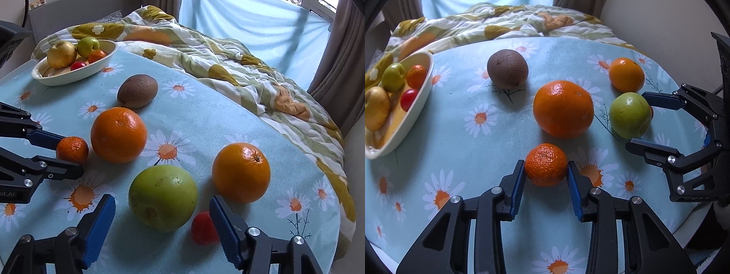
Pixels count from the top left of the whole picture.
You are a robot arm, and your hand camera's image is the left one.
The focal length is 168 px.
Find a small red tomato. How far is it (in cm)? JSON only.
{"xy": [202, 227], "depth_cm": 12.2}
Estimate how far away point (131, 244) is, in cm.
12.9
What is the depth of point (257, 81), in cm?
66.1
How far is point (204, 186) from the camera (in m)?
0.165
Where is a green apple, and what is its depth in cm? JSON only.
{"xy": [162, 198], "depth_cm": 10.8}
